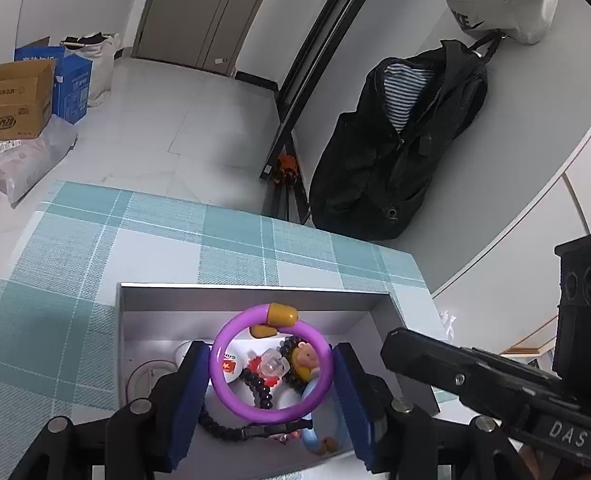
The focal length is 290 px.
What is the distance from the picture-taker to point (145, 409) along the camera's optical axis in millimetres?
65

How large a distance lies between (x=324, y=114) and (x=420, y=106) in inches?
29.11

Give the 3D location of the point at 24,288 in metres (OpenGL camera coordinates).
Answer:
(-0.188, -0.027, -0.137)

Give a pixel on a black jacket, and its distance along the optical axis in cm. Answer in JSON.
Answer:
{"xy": [399, 144], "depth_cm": 46.2}

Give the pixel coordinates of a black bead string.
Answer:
(221, 431)

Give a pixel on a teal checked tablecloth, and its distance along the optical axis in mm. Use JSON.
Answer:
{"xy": [80, 286], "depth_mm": 164}

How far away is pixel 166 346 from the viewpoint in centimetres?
16.7

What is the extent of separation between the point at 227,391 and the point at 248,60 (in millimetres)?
2481

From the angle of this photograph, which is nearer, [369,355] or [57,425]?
[57,425]

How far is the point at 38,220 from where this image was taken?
176mm

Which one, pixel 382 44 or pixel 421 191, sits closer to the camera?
pixel 421 191

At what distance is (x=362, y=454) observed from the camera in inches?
2.59

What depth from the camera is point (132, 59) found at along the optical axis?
1745 millimetres

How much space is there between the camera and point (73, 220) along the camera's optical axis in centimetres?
19.6

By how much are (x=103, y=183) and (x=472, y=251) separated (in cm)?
100.2

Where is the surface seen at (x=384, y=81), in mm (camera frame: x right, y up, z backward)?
(136, 241, -382)

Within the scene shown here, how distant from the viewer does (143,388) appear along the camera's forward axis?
140 millimetres

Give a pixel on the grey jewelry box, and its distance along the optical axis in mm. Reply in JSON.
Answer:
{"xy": [252, 294], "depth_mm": 161}

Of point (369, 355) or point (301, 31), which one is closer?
point (369, 355)

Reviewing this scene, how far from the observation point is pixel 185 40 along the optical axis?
1802 mm

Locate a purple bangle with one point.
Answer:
[228,396]

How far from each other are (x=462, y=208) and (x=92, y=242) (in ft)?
1.731
